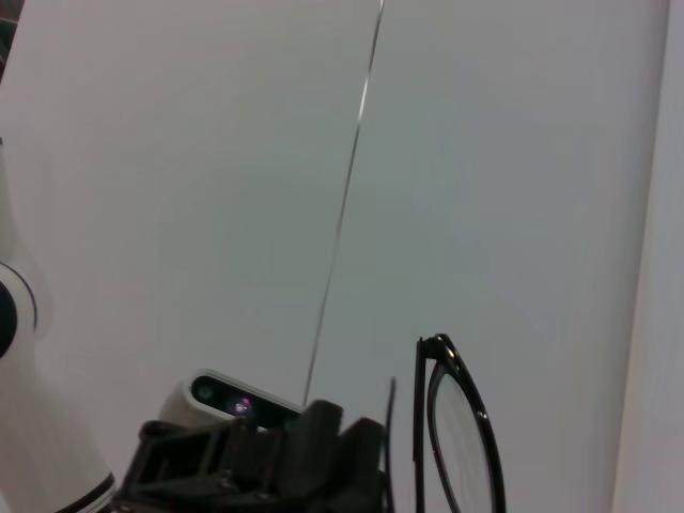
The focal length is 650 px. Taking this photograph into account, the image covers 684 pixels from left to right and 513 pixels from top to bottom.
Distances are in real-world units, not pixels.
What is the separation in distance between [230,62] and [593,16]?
1.396 feet

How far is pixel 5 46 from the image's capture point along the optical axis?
2.199 ft

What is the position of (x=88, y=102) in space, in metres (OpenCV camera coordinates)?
(-0.273, -0.163, 0.682)

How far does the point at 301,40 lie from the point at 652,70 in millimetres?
418

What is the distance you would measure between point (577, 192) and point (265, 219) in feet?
1.194

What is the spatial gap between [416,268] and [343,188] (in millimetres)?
121

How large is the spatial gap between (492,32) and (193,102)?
0.346 meters

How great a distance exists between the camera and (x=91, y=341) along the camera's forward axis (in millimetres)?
666

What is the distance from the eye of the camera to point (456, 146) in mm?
740

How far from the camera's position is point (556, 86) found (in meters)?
0.757

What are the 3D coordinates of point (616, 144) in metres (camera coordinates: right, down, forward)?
(0.314, -0.134, 0.769)

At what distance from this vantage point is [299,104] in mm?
717

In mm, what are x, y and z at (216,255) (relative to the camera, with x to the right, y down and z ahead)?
(-142, -2, 691)

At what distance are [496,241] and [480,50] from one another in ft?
0.717

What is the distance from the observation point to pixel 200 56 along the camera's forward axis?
2.300 ft

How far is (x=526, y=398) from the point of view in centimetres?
72.8

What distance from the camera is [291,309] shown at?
0.700m

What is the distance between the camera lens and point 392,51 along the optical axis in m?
0.731
